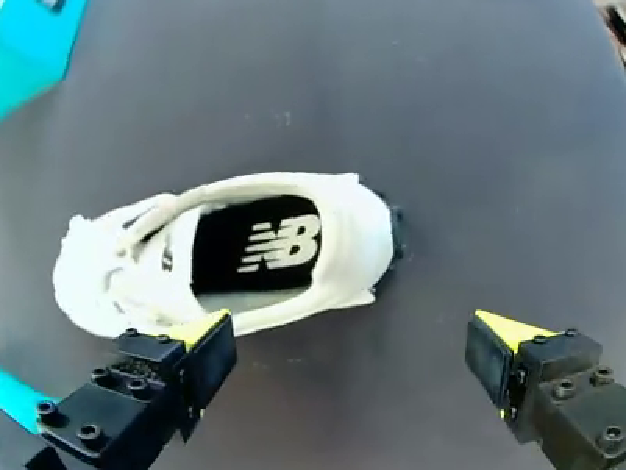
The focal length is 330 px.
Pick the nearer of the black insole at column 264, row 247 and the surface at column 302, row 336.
The black insole at column 264, row 247
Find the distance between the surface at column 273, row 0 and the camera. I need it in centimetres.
Roughly 25.1 centimetres
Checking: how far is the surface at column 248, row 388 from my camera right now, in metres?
Roughly 0.250 metres
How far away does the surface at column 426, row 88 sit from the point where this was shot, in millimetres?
Roughly 230 millimetres
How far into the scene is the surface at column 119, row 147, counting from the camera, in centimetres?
Roughly 27.3 centimetres
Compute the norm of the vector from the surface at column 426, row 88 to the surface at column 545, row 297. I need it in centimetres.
Roughly 19.6 centimetres
